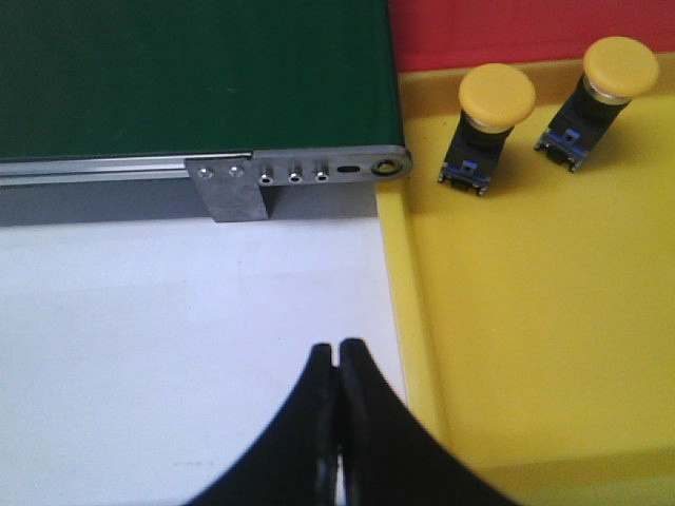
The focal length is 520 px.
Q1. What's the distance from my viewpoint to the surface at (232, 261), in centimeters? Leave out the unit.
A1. 31.3

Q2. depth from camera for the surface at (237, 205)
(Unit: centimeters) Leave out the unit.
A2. 30.2

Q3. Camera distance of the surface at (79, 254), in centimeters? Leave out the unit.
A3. 31.5

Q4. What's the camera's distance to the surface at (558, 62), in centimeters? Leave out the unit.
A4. 32.9

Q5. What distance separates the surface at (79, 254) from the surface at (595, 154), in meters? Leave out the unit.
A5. 0.328

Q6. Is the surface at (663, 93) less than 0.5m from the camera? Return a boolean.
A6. True

